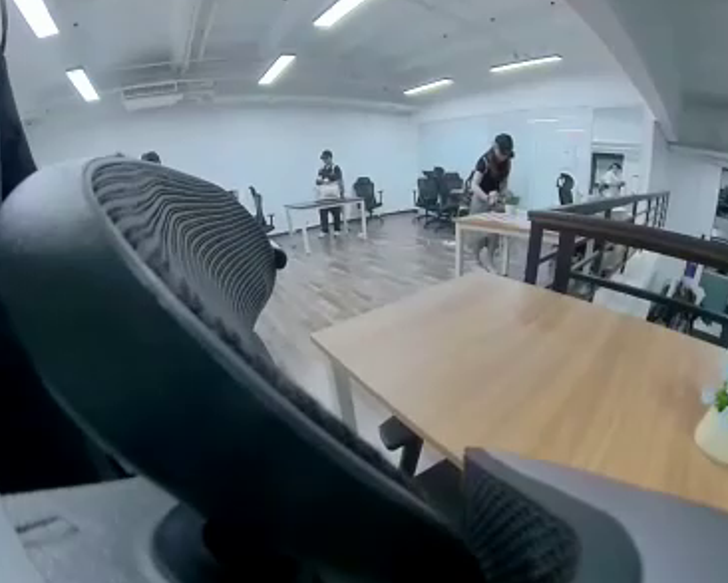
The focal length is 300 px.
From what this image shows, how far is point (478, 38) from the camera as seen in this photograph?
4.109 m

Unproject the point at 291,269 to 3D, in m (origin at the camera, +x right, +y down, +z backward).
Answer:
(-1.017, -0.307, -4.173)

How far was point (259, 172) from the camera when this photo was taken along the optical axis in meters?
5.478

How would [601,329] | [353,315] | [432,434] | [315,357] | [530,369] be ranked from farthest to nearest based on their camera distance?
[353,315], [315,357], [601,329], [530,369], [432,434]

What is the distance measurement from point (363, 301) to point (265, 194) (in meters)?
3.824

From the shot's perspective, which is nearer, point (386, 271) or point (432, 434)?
point (432, 434)

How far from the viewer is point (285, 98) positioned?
16.753 feet

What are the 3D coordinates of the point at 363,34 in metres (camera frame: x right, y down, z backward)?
(-0.110, -4.312, -4.184)

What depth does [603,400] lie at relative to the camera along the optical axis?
0.487 metres

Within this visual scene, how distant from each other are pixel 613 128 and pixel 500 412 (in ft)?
19.561

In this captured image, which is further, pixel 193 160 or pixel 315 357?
pixel 193 160

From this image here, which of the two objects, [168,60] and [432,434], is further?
[168,60]

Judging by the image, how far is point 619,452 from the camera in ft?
1.227

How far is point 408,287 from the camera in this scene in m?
3.247

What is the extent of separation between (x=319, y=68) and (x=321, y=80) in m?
0.245

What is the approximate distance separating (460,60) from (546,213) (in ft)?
19.246

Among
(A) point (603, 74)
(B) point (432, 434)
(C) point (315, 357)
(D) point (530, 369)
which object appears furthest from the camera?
(A) point (603, 74)

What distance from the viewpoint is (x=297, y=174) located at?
5796mm

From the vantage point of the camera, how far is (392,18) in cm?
368.1

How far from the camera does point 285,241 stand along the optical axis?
578.3 cm

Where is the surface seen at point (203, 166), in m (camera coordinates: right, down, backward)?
(-2.938, -2.268, -4.993)

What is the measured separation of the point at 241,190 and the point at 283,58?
102.50 inches

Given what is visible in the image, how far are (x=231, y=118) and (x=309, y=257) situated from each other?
10.265 ft
